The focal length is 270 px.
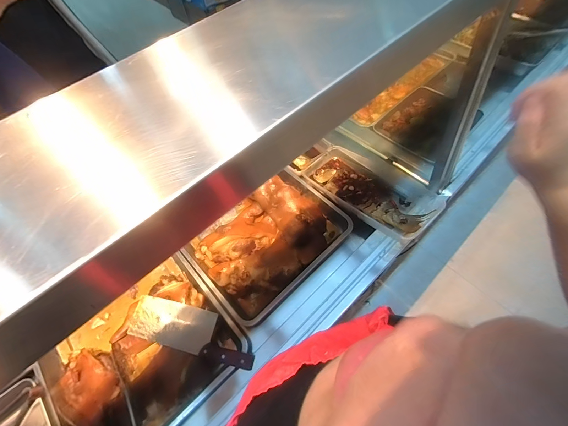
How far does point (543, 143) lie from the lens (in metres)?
0.281

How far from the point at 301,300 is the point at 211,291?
23.2cm

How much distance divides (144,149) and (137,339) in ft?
1.752

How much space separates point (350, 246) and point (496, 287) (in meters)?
0.979

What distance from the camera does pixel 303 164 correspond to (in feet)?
2.913

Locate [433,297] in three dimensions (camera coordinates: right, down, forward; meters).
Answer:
(0.767, 0.433, 1.401)

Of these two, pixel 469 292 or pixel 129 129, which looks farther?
pixel 469 292

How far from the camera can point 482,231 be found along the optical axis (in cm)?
127.7

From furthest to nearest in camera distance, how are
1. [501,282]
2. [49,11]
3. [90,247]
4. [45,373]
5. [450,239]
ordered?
[450,239] > [501,282] > [49,11] > [45,373] > [90,247]

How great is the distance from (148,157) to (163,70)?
101 mm

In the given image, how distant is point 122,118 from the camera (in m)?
0.304

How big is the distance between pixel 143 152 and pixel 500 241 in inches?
57.01

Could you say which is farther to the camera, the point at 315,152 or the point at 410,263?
the point at 410,263

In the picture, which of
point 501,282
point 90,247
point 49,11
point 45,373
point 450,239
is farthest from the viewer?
point 450,239

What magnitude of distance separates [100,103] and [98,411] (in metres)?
0.631

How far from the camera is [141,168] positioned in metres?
0.335

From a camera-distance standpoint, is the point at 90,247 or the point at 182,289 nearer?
the point at 90,247

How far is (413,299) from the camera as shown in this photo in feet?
4.549

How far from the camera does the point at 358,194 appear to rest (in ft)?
2.395

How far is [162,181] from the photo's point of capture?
0.350m

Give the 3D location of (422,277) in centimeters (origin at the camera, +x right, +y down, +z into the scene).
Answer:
(71.7, 33.4, 142.1)

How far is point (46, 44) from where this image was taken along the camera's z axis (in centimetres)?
87.0

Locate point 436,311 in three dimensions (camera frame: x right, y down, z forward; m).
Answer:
(0.764, 0.493, 1.376)
